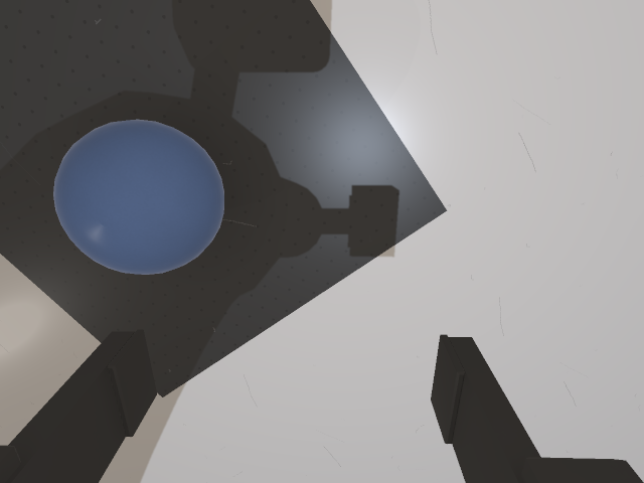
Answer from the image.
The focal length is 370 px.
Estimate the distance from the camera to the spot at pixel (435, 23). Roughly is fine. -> Approx. 17 centimeters.
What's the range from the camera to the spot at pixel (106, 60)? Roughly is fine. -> Approx. 17 centimeters.
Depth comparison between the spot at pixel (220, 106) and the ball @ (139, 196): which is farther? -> The spot at pixel (220, 106).
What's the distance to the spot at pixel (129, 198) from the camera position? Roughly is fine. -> Approx. 13 centimeters.
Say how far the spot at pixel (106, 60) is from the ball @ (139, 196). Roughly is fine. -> Approx. 9 centimeters.
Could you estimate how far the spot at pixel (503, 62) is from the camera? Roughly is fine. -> Approx. 17 centimeters.
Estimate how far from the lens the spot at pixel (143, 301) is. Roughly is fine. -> Approx. 22 centimeters.
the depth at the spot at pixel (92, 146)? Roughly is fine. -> Approx. 14 centimeters.
